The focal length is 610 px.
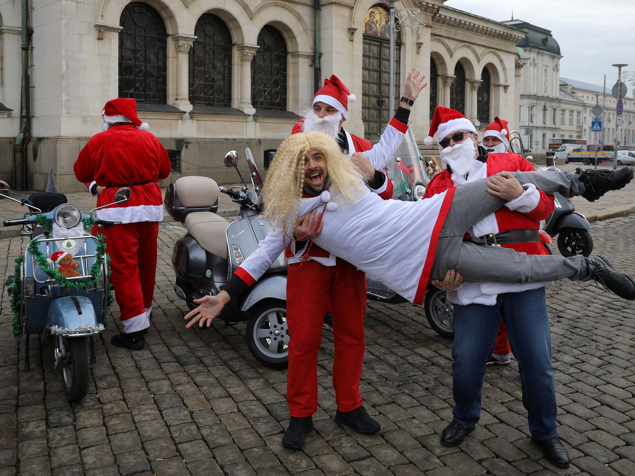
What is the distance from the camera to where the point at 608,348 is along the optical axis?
16.4 feet

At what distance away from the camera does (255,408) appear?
3.81 metres

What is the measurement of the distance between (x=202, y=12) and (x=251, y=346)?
49.6ft

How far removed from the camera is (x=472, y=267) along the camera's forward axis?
2.94 meters

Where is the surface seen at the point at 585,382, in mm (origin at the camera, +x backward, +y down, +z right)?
(-4281, 1007, 1873)

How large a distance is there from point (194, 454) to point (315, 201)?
1.48 meters

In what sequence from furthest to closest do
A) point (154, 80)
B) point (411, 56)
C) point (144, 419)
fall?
point (411, 56), point (154, 80), point (144, 419)

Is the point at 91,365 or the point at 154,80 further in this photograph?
the point at 154,80

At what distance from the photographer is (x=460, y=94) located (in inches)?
1170

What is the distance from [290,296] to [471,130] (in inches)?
53.6

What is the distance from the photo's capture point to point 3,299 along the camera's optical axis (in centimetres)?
607

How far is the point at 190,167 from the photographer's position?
17414mm

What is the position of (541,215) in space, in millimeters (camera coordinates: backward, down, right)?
(-3042, -112, 1110)

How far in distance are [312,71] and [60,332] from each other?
17810 millimetres

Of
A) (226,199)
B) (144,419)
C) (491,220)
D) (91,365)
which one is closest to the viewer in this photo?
(491,220)

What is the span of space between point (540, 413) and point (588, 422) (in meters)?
0.70

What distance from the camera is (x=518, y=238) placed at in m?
3.07

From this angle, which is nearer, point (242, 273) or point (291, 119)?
point (242, 273)

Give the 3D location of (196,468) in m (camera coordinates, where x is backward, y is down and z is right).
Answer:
(-3.09, 1.16, -0.61)

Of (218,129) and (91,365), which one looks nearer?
(91,365)

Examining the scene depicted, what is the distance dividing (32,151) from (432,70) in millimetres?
18360

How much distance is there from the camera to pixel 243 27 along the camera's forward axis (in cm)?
1854

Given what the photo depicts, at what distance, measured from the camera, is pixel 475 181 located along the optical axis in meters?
3.06
